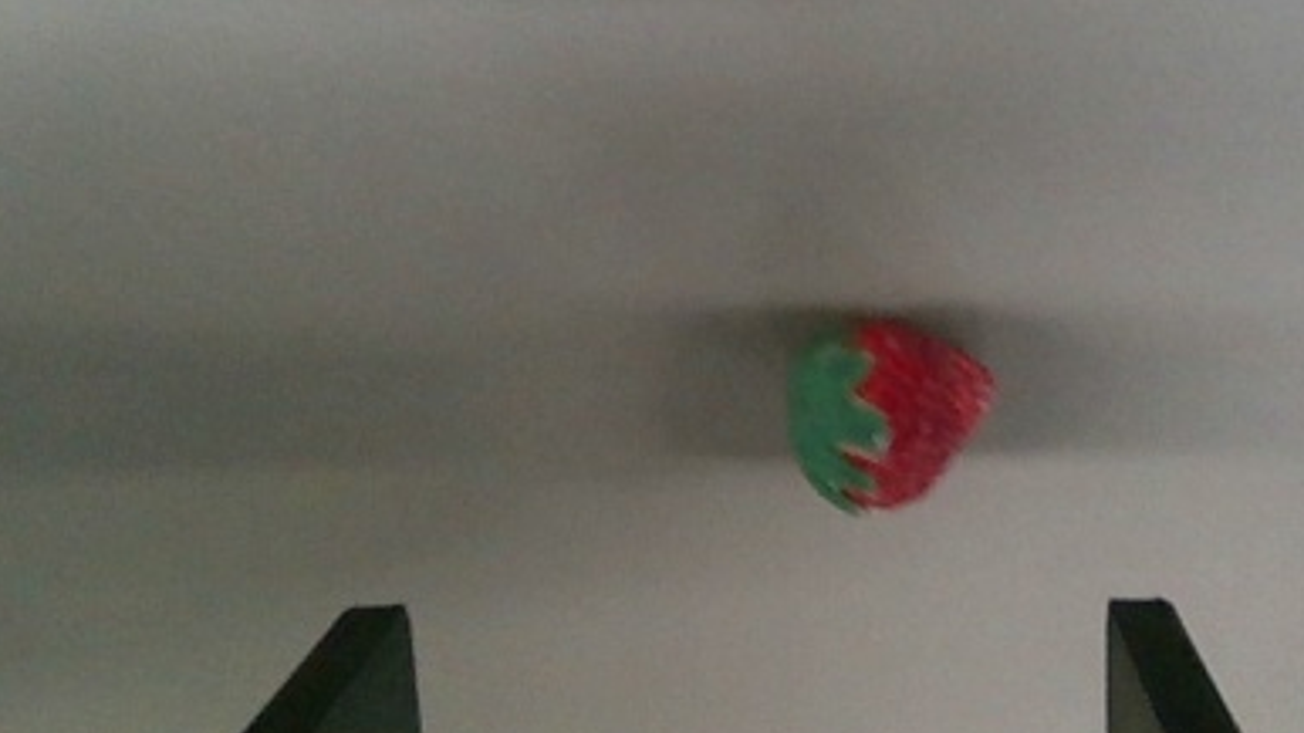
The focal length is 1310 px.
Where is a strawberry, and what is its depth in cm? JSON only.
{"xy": [890, 403], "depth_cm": 20.7}
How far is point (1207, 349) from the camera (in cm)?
22.9
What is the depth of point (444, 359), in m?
0.226
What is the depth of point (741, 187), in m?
0.216
